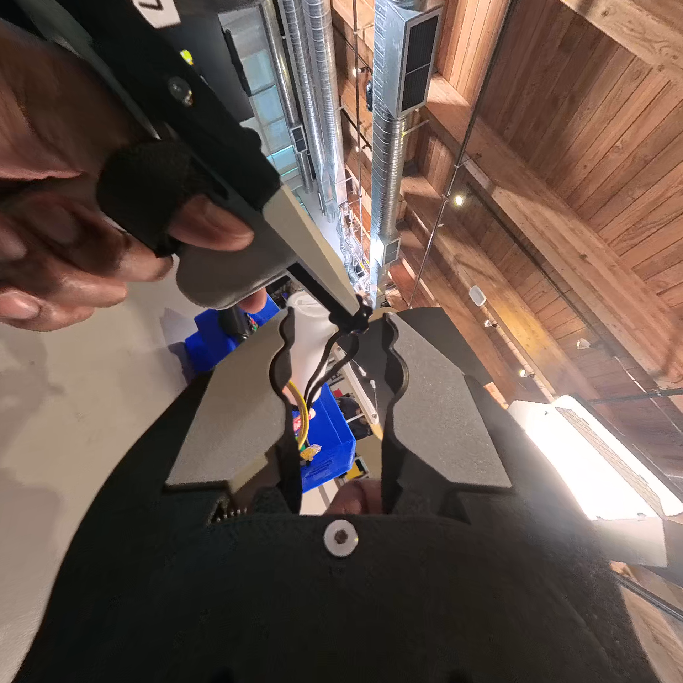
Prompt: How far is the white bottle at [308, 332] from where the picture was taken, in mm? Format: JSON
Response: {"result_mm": 382}

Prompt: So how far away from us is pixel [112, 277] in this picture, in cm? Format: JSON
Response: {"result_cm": 12.1}

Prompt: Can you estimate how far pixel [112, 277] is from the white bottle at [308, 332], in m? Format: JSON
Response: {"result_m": 0.266}

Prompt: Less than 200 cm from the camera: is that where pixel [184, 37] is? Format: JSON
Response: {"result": false}

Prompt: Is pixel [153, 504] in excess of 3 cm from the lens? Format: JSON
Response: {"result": true}

